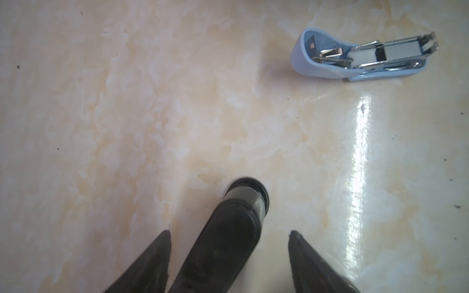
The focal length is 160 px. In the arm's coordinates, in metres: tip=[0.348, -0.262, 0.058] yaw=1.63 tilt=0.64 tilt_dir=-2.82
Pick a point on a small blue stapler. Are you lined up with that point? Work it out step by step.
Small blue stapler: at (323, 56)
Going straight down, the gripper lands at: (226, 240)
Gap right in the image ~ 0.070 m
Gap up in the image ~ 0.118 m
Image right, in the arm's axes = (cos(yaw), sin(yaw)) = (cos(1.63), sin(1.63)) = (-0.059, 0.998)
Image up, in the arm's axes = (-sin(yaw), cos(yaw)) = (-0.998, -0.059)
Move = gap right * image right + gap up * image up = 0.070 * (-0.059, 0.998) + 0.118 * (-0.998, -0.059) = (-0.122, 0.063) m
Target = tip + move = (0.348, -0.262) + (-0.122, 0.063) = (0.226, -0.199) m
Distance to move = sqrt((-0.122)**2 + 0.063**2) = 0.137 m
Lined up (within 0.02 m)? 0.137 >= 0.02, so no
